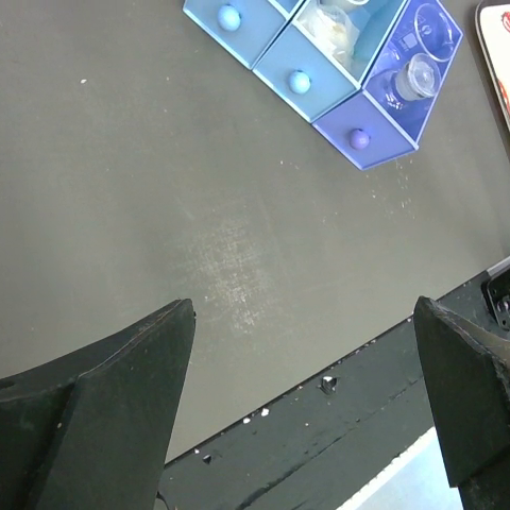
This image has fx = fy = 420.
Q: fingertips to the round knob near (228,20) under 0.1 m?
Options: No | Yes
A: No
